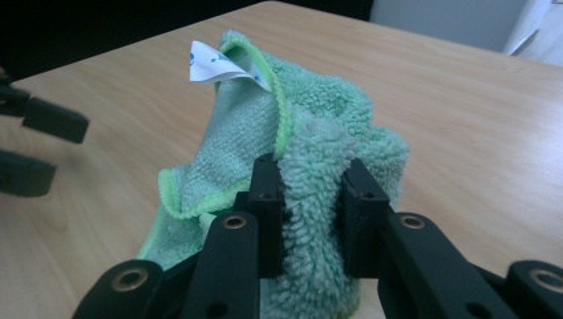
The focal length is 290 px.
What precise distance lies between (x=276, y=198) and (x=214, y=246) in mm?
20

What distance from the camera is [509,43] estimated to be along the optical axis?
51.68 inches

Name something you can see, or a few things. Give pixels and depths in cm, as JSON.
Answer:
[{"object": "white label", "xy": [219, 65], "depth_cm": 11.0}, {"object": "green cloth", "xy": [299, 165], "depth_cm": 8.8}]

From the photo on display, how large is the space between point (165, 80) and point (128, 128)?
100 millimetres

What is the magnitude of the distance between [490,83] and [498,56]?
83mm

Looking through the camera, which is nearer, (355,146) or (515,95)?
(355,146)

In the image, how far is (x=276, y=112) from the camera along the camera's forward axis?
0.347 feet

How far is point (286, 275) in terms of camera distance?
0.259 ft

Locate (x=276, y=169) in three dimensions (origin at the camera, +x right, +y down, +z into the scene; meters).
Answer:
(-0.001, 0.003, 0.089)

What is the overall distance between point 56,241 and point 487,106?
1.291 feet

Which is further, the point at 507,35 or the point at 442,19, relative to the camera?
the point at 442,19

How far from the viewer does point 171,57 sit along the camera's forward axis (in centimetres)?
41.2

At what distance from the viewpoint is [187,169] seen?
14.5cm

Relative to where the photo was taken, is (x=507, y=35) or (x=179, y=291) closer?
(x=179, y=291)

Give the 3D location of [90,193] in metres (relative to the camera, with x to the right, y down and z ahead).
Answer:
(-0.151, 0.027, 0.227)

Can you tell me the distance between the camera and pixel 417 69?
35.7 centimetres

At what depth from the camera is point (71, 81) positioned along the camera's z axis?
1.218 feet

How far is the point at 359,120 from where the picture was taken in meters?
0.110
